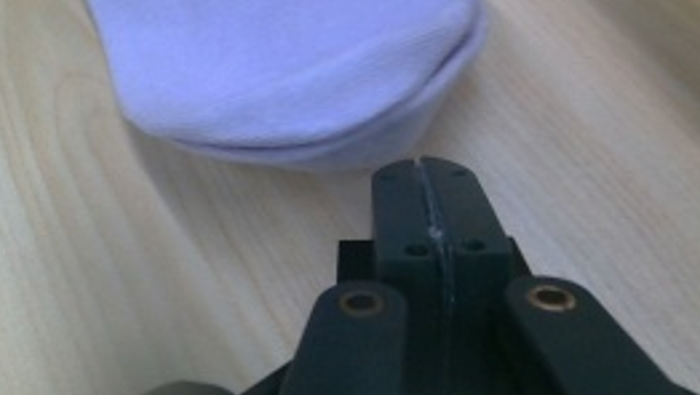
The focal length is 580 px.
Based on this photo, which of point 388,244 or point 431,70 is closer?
point 388,244

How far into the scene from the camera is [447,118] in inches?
5.26

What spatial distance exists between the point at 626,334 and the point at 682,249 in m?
0.07

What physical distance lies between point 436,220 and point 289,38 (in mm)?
64

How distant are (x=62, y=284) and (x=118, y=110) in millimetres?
42

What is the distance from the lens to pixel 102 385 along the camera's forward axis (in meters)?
0.12

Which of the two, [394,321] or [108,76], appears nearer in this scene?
[394,321]

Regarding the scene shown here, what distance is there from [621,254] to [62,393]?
0.12 m

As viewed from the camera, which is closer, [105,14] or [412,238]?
[412,238]

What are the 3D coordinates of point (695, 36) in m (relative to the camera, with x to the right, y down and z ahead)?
(0.085, -0.040, 0.137)

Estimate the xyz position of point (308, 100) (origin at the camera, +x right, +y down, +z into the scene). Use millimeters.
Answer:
(-8, -19, 111)

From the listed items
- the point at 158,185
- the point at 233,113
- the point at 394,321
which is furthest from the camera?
the point at 158,185

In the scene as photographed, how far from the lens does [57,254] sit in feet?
0.42

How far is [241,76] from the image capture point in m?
0.12

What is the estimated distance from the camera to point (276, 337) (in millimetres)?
120

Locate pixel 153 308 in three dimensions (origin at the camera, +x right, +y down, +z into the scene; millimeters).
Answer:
(-41, 23, 124)

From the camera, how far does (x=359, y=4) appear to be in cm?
13.0

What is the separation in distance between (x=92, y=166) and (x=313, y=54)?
0.192 ft

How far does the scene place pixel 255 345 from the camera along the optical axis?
0.12m

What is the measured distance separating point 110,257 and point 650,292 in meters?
0.11

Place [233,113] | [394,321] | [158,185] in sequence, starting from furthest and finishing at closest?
[158,185], [233,113], [394,321]

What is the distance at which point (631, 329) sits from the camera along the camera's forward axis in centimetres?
11.6

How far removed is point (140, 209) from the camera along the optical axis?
131 mm
